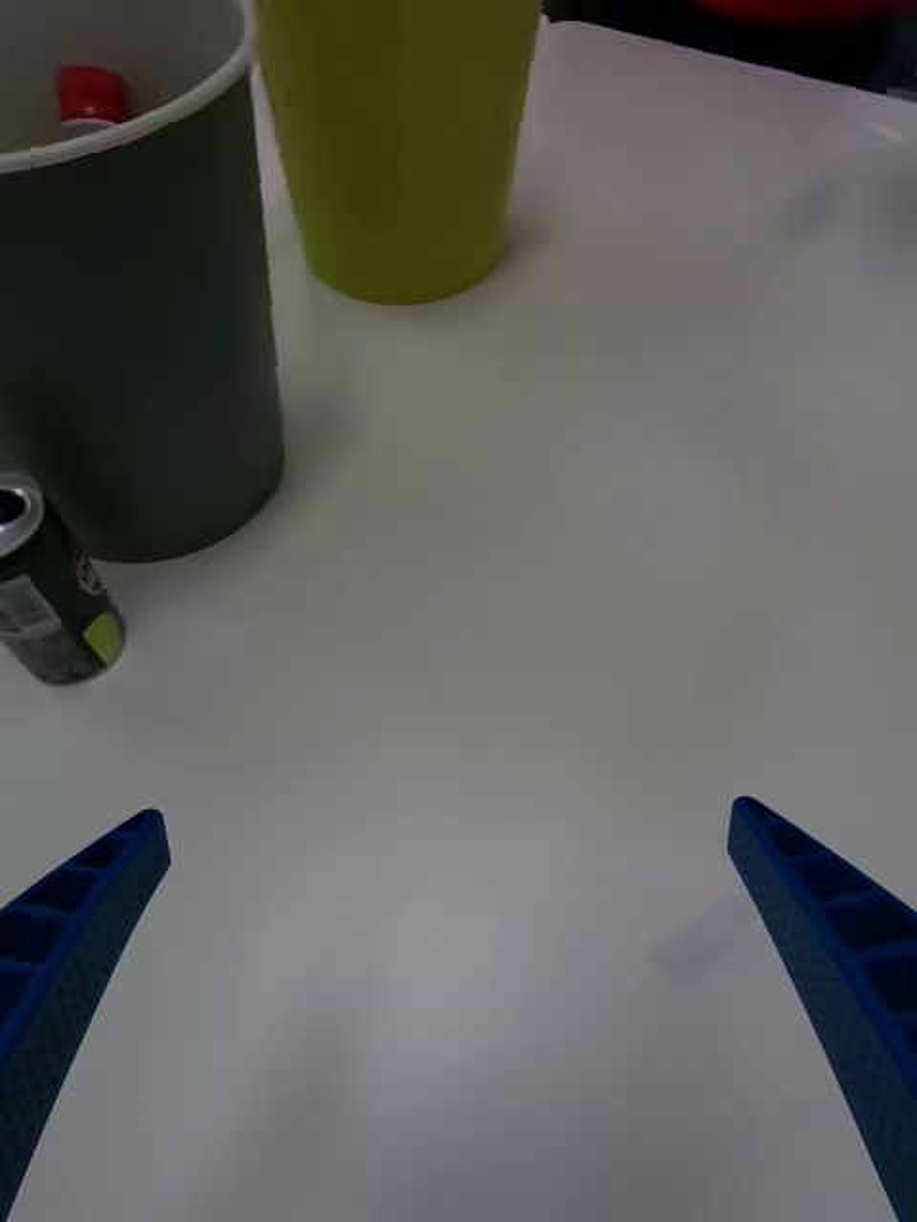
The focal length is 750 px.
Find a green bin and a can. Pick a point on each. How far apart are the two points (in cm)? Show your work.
Green bin: at (396, 146), depth ≈ 45.7 cm
Can: at (48, 610), depth ≈ 33.4 cm
Gap in the image plane ≈ 32.1 cm
Depth gap = 45.7 - 33.4 = 12.3 cm
Distance = √(gap in the image plane² + depth gap²) = √(32.1² + 12.3²) = 34.4 cm
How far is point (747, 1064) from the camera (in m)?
0.301
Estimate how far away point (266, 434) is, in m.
0.416
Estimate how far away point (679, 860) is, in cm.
34.3
